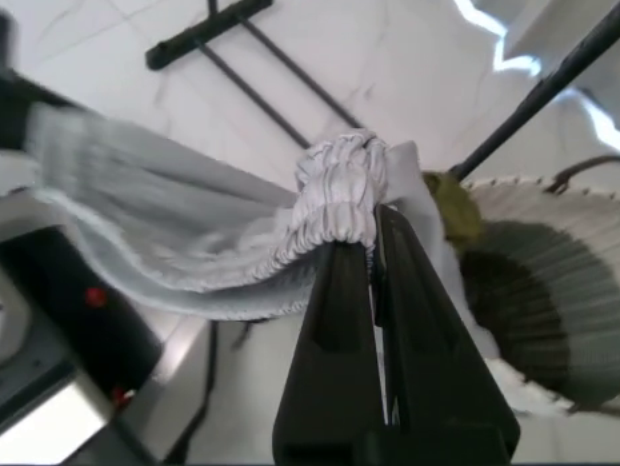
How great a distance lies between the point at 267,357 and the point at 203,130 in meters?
0.552

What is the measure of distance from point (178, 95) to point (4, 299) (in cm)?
76.6

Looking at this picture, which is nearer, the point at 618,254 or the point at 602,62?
the point at 618,254

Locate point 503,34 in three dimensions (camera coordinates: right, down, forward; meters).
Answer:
(0.608, -0.625, 1.310)

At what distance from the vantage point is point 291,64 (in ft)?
3.749

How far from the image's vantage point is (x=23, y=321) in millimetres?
421

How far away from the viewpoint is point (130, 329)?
648 millimetres

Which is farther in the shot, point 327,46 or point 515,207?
point 327,46

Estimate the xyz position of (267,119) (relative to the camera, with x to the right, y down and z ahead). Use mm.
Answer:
(-105, -285, 1086)

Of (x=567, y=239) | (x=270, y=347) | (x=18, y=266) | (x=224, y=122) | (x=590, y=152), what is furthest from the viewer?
(x=590, y=152)

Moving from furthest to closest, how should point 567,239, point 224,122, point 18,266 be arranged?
1. point 224,122
2. point 567,239
3. point 18,266

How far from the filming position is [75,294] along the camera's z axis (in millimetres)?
642

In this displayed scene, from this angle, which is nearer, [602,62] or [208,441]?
[208,441]

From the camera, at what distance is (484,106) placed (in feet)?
4.009

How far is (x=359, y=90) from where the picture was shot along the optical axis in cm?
116.5

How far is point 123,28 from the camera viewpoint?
1.112 meters

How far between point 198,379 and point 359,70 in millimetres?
911

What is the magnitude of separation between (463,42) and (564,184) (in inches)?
34.26

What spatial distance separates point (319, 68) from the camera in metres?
1.167

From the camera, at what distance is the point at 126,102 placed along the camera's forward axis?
104.5 centimetres

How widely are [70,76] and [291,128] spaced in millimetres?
540

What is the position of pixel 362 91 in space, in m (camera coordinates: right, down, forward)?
(0.143, -0.386, 1.165)

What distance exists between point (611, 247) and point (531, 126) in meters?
0.636
